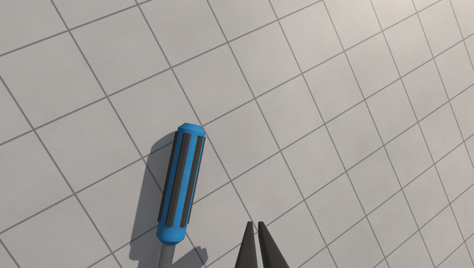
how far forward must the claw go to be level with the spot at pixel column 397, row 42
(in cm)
Approximately 6.5 cm.
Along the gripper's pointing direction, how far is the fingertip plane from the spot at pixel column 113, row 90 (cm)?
Approximately 0.8 cm.
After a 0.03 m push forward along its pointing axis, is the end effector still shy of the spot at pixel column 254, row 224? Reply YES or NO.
NO.
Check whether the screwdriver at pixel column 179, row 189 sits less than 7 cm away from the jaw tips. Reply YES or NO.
YES.
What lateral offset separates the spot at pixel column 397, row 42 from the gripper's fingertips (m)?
Right: 0.101 m.
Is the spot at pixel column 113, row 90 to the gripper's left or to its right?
Left.
